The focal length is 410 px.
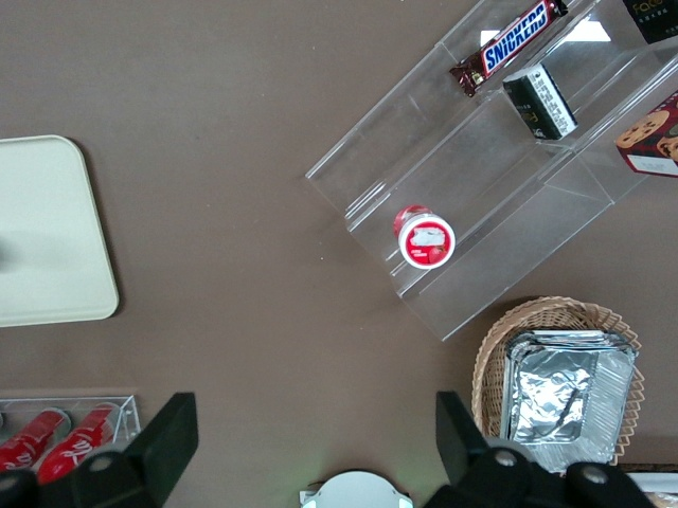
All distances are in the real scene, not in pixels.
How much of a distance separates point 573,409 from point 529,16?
0.532 m

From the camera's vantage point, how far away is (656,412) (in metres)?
0.655

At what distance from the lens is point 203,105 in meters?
0.533

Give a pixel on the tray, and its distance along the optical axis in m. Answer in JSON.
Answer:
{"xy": [42, 242], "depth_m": 0.583}

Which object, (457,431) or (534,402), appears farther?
(534,402)

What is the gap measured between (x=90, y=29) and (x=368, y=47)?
350 millimetres

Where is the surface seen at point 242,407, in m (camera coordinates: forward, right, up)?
(0.659, -0.165, -0.249)

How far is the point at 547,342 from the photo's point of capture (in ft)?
1.781

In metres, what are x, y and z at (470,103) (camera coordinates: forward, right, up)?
(0.522, 0.163, 0.195)

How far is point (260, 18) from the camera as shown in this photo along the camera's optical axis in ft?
1.657

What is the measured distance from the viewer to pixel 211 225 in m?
0.577

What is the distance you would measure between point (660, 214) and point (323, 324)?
506 millimetres

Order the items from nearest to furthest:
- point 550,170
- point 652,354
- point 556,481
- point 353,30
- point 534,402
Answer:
point 556,481, point 550,170, point 353,30, point 534,402, point 652,354

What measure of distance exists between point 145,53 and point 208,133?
12.3cm

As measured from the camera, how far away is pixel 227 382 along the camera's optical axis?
2.120 feet

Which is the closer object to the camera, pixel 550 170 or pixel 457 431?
pixel 457 431

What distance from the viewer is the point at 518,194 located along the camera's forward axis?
1.364 ft

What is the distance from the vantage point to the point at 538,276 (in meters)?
0.594
